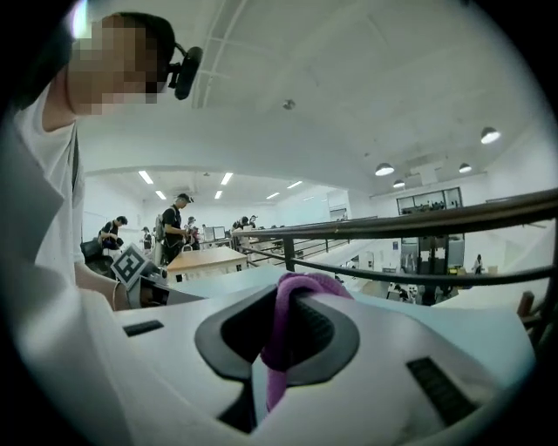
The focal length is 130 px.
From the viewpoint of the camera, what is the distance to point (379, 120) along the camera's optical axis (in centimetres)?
231.6

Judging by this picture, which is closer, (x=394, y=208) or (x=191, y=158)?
(x=191, y=158)

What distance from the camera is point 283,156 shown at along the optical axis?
2.732 metres

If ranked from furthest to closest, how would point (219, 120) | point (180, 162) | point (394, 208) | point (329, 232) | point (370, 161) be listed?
point (394, 208)
point (370, 161)
point (219, 120)
point (180, 162)
point (329, 232)

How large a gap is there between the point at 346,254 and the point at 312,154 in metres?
3.037

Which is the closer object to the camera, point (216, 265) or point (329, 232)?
point (329, 232)

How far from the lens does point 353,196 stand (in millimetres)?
5040

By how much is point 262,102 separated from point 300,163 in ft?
5.160

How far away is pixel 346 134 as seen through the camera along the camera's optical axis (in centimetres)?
298.9

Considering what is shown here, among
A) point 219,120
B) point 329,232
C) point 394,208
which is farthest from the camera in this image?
point 394,208

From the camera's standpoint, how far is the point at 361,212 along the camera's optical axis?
5.283m

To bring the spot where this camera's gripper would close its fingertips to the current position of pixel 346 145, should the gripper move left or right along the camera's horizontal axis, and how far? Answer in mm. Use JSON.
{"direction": "right", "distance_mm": 1972}

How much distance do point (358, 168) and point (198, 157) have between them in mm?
4900

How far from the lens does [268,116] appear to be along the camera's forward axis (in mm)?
2500

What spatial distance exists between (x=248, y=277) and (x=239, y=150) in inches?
90.75

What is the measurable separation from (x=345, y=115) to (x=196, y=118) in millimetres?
3182

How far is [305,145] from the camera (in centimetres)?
304.1

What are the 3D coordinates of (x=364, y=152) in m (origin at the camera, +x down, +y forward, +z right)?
(-2.137, 3.487, 2.654)

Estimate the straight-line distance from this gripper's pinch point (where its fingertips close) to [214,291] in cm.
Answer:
59.9

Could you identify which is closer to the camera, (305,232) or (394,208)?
(305,232)

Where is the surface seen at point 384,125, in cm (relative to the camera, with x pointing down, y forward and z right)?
(-241.8, 242.4, 268.1)

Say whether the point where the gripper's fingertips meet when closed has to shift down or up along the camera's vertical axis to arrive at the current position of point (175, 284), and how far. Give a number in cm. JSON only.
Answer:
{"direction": "down", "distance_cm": 31.8}

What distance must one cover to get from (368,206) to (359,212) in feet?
3.357

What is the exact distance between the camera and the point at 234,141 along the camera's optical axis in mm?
2172

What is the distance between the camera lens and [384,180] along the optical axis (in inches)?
184.32

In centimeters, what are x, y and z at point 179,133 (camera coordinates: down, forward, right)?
(-145.2, 165.7, -171.7)

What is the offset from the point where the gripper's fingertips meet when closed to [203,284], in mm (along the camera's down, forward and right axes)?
(303, 505, -412)
